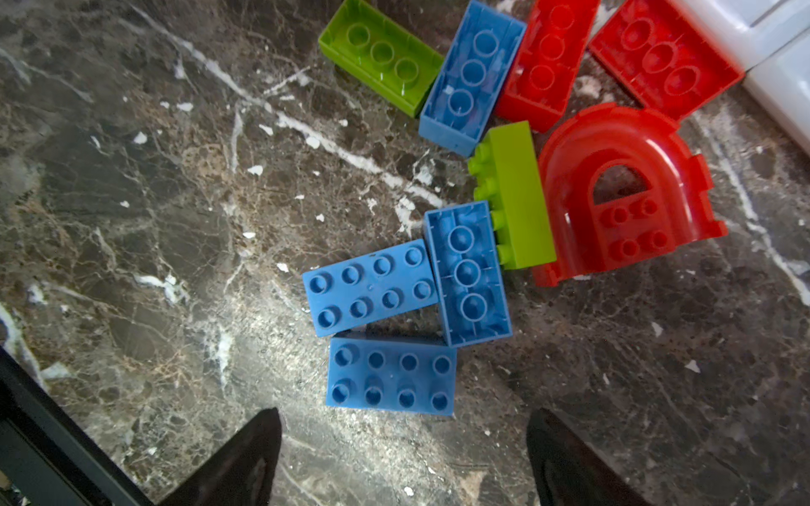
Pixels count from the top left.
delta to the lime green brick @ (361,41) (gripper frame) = left: 20 mm / up: 119 mm / forward: 131 mm
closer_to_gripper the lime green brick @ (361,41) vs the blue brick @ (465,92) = the blue brick
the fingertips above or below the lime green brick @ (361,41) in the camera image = below
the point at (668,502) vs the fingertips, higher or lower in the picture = lower
